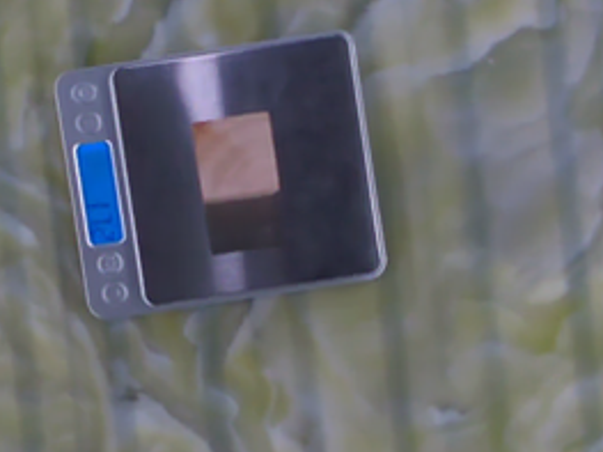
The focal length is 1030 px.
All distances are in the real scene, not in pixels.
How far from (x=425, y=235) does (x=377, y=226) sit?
0.085 ft

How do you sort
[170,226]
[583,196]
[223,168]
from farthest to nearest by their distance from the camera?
1. [583,196]
2. [170,226]
3. [223,168]

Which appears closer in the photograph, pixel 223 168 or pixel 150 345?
pixel 223 168

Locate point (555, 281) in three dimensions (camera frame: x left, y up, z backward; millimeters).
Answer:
(-110, -24, -461)

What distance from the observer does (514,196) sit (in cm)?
46.0

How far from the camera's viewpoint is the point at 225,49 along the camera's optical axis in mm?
440

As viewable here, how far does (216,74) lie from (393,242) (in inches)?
4.13

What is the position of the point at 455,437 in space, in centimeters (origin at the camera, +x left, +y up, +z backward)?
(-6.7, -9.2, -45.6)

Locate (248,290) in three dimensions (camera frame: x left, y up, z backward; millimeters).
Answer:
(22, -27, -438)

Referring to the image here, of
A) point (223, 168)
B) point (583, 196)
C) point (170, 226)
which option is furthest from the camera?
point (583, 196)

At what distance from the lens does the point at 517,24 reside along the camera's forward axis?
0.462 m

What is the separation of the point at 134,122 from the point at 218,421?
0.134 m

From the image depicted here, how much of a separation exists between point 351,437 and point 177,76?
173 mm

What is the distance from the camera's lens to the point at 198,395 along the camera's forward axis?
44.7 centimetres

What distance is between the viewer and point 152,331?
446mm

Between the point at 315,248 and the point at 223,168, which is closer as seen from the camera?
the point at 223,168

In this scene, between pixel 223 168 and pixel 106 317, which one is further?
pixel 106 317

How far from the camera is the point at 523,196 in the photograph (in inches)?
18.14

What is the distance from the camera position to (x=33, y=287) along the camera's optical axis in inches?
17.38

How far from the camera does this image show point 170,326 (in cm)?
44.6

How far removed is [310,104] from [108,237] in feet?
0.335

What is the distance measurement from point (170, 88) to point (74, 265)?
0.087 metres

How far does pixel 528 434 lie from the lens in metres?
0.459
